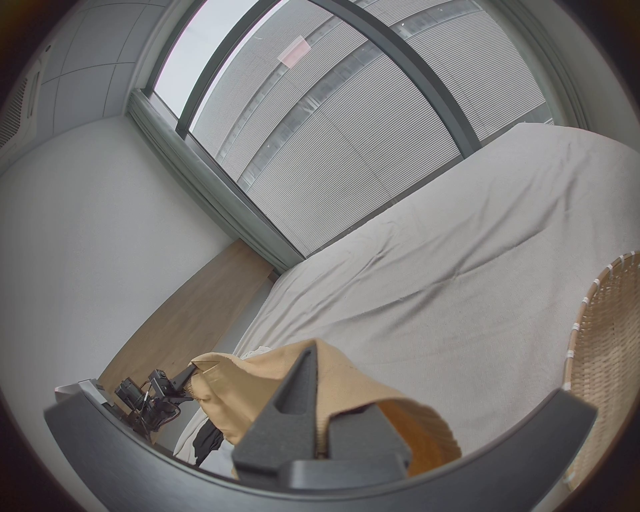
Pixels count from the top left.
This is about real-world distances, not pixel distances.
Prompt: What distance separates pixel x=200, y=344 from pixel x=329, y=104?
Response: 156.7 cm

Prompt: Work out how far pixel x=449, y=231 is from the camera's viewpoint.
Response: 41.2 cm

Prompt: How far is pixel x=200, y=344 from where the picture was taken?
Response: 78.2 cm

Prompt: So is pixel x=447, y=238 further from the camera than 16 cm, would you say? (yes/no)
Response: yes

